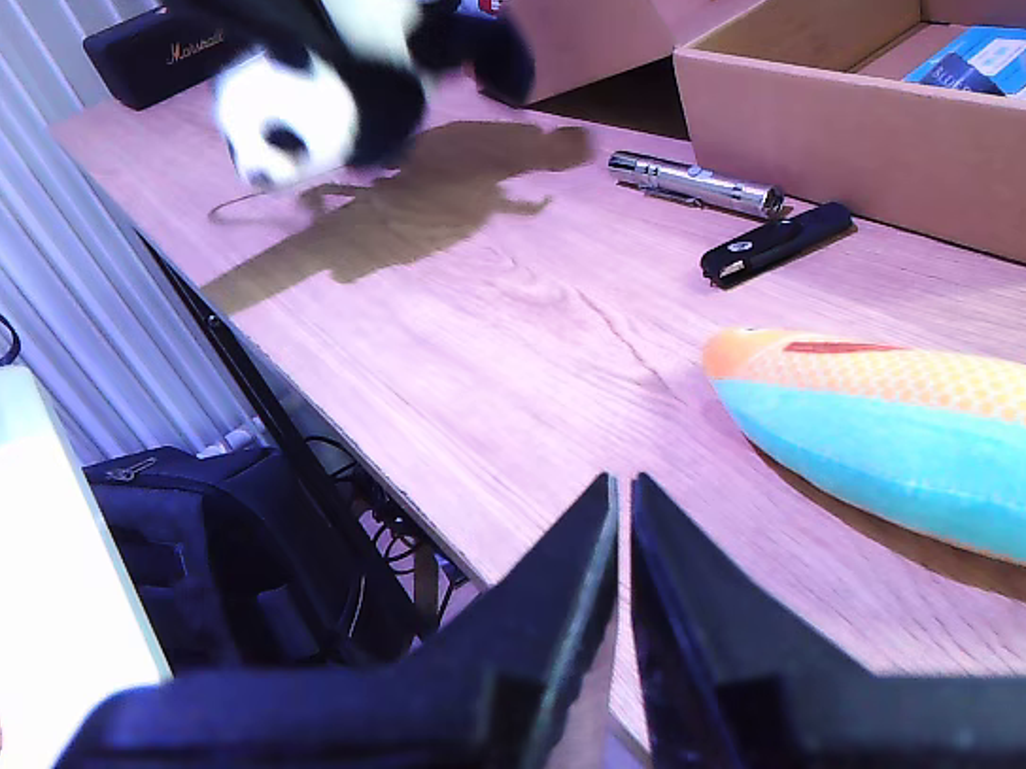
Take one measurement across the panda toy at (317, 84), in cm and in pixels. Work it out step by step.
Real span ≈ 14.5 cm
Edge pixels: (221, 131), (465, 13)
Apparent span = √((465 - 221)² + (131 - 13)²) = 271 px
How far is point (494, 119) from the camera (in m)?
0.61
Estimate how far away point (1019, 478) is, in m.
0.21
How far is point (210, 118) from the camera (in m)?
0.79
